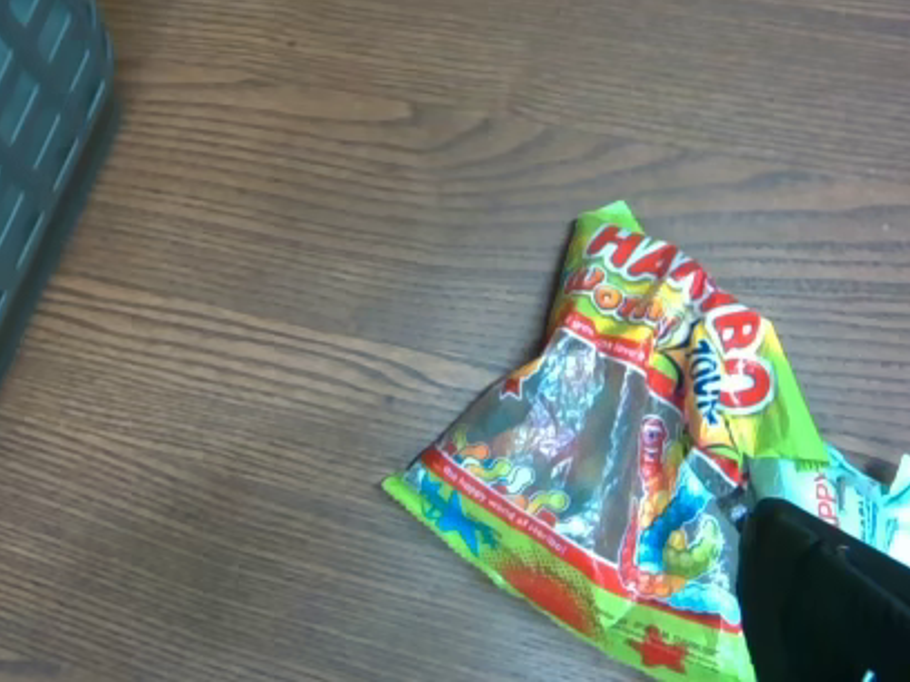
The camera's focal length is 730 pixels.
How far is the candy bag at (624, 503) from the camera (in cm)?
27.1
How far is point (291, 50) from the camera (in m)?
0.38
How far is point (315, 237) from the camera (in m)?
0.34
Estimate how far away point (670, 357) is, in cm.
27.3
